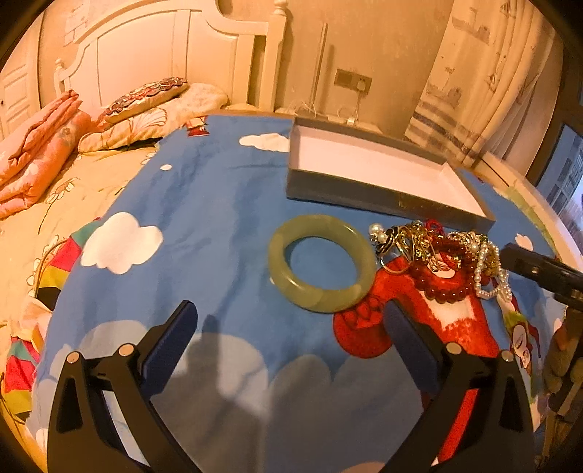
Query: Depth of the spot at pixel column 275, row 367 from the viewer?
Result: 112 millimeters.
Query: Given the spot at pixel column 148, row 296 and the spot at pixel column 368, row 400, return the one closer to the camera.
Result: The spot at pixel column 368, row 400.
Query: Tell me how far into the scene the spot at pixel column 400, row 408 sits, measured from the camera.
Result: 98 millimeters.
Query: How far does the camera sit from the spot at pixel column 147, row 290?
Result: 128 millimeters.
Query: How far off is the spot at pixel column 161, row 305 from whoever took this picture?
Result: 124 millimeters.
